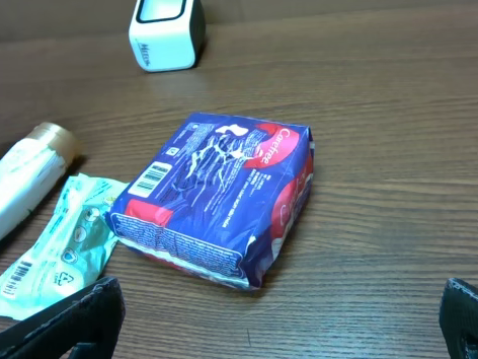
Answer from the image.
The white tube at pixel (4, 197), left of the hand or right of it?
left
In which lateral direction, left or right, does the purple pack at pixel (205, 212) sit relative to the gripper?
left
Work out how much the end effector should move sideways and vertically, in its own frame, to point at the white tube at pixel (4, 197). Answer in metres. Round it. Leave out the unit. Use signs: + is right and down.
-0.24, 0.06
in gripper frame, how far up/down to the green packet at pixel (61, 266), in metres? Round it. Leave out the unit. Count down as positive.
0.08
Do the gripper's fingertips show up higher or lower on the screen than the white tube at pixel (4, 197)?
lower
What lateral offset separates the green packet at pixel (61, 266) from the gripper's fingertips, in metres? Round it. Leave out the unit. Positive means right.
-0.16
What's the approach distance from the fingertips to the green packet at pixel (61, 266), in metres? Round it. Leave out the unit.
0.11
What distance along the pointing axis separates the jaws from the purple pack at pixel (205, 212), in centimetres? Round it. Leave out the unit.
11
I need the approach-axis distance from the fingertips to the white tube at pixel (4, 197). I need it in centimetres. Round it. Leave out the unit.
18
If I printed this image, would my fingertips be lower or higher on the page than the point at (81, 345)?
higher
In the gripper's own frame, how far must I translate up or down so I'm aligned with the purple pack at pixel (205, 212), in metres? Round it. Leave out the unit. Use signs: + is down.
0.04
